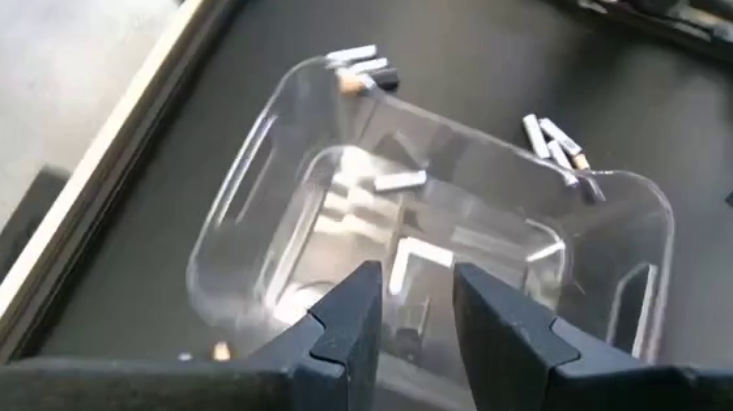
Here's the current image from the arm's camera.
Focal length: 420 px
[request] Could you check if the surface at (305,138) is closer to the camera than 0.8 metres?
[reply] yes
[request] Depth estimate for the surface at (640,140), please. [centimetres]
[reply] about 39.1 centimetres
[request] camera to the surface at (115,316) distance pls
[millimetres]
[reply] about 323 millimetres
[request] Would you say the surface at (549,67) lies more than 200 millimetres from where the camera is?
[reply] yes
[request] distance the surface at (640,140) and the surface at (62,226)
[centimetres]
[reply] about 49.8 centimetres
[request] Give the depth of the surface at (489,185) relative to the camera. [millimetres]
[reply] about 369 millimetres
